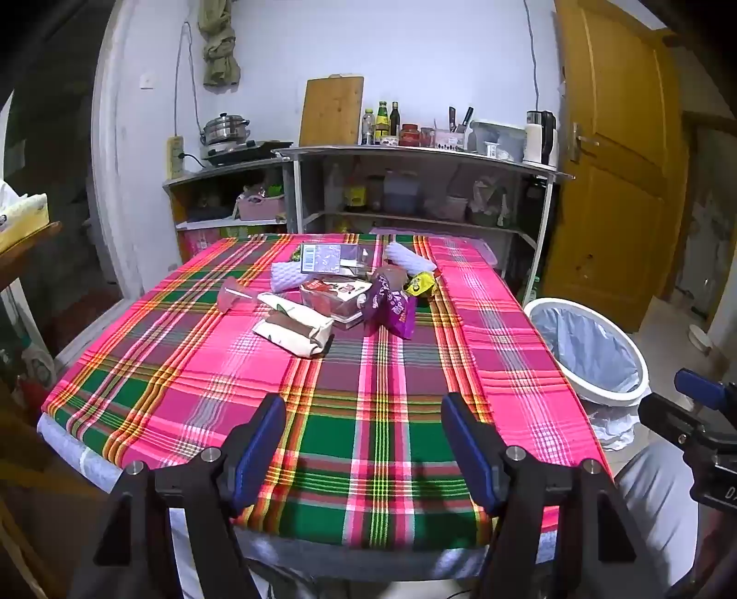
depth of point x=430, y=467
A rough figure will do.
About 17 centimetres.

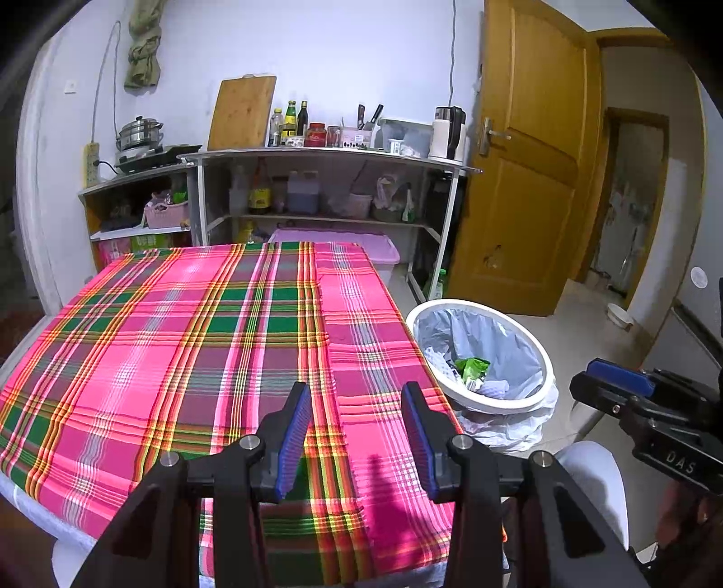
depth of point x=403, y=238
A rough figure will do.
About 152 centimetres.

